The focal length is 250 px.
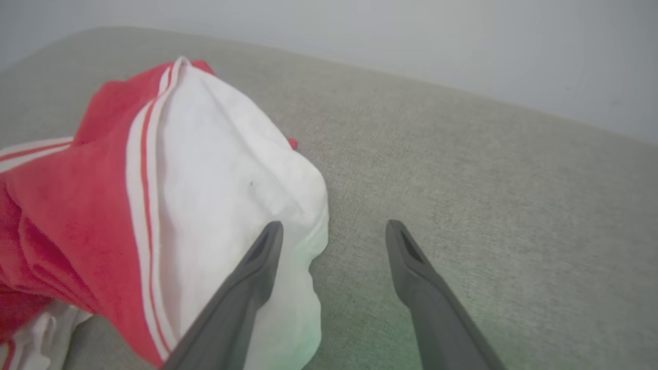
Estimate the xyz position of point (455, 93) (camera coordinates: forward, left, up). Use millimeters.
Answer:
(257, -130, 93)

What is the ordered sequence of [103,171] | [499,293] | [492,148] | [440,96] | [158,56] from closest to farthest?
[103,171], [499,293], [492,148], [440,96], [158,56]

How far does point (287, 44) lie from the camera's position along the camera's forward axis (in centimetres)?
46.5

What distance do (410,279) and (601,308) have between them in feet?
0.45

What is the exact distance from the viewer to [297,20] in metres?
0.42

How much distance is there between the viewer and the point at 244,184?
0.12m

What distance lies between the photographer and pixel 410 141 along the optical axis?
206 mm

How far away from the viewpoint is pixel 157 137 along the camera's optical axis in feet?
0.39

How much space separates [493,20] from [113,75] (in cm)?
48.6

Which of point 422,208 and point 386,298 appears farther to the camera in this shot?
point 422,208

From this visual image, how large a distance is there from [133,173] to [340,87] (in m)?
0.20

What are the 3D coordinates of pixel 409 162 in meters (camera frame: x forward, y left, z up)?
(0.191, -0.061, 0.016)

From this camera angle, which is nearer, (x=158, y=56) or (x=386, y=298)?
(x=386, y=298)

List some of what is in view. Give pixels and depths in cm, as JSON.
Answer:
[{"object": "white cloth", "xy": [226, 185], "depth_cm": 11.6}]

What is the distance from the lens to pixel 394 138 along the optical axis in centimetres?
20.7

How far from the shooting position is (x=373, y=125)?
0.22 m

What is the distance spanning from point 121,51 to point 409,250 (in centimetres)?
45.6

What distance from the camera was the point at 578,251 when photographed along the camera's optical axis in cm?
14.9
